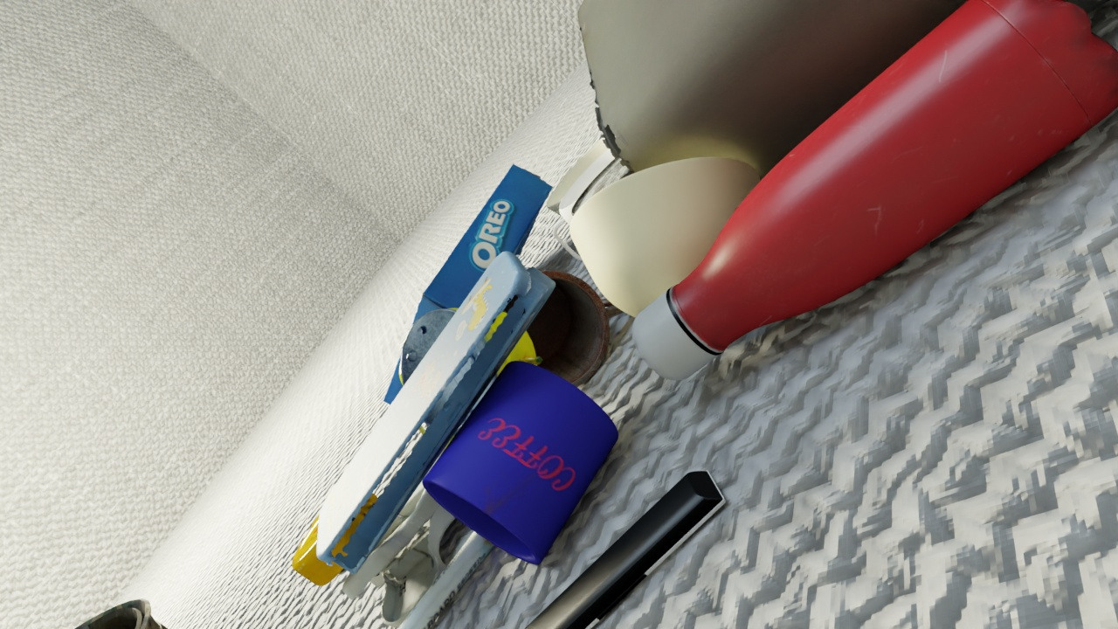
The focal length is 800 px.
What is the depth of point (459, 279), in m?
0.854
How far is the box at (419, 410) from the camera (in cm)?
46.3
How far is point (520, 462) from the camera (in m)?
0.431
